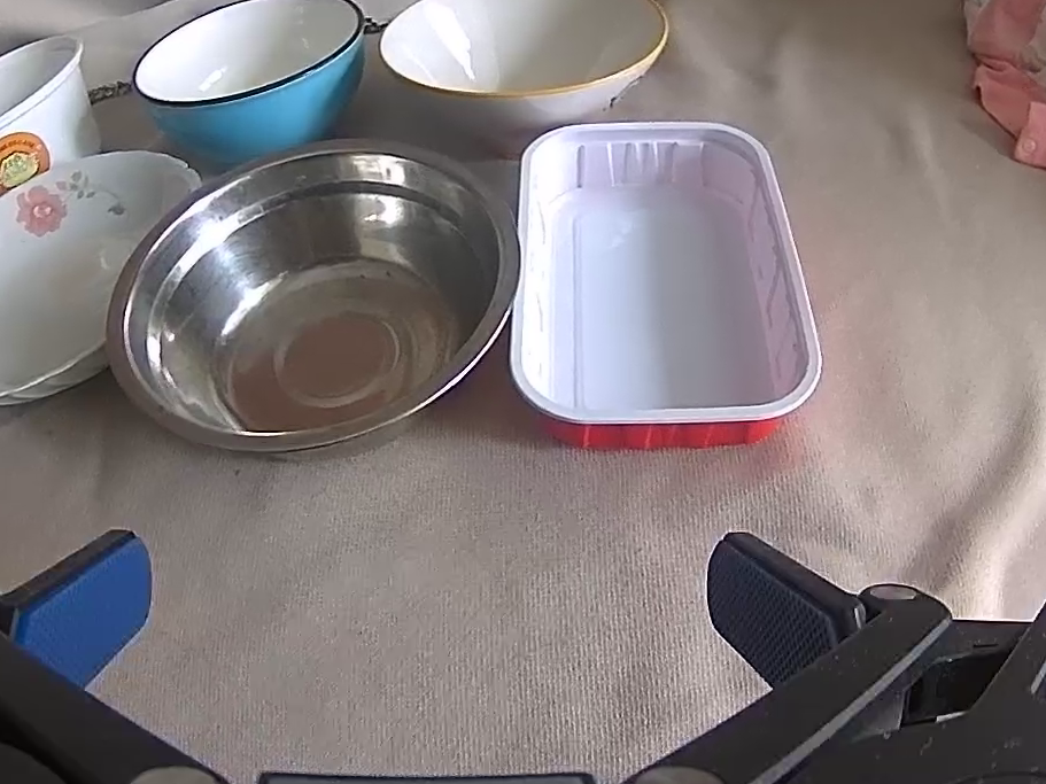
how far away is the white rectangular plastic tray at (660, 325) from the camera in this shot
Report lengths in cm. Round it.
~37 cm

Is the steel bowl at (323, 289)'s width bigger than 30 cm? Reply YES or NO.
NO

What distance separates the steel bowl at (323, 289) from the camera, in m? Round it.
~0.41 m

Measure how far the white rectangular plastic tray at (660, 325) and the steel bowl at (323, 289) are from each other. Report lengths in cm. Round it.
~16 cm

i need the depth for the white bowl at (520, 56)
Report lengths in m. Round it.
~0.50 m

